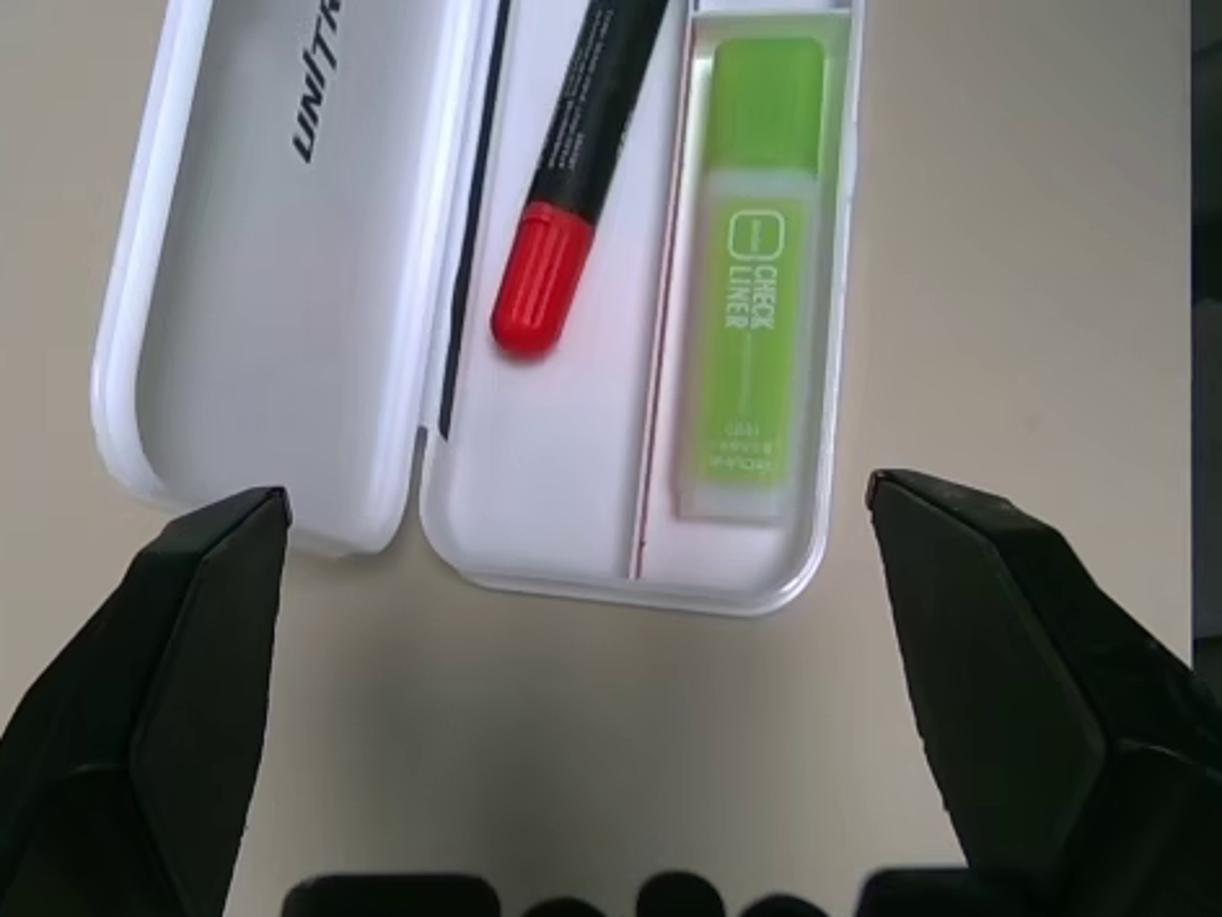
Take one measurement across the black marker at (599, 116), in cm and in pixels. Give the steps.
Physical span ≈ 1.7 cm
Edges: (558, 103), (627, 125)
Span in the image = √((627 − 558)² + (125 − 103)²) = 72 px
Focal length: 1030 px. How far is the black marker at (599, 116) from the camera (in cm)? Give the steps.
Distance = focal length × physical span ÷ span in the image = 1030 × 1.7 ÷ 72 = 24.3 cm
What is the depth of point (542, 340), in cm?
22.9
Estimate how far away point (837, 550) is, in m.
0.215
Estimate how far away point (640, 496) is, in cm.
22.1
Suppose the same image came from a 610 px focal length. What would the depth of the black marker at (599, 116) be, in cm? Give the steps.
Distance = focal length × physical span ÷ span in the image = 610 × 1.7 ÷ 72 = 14.4 cm
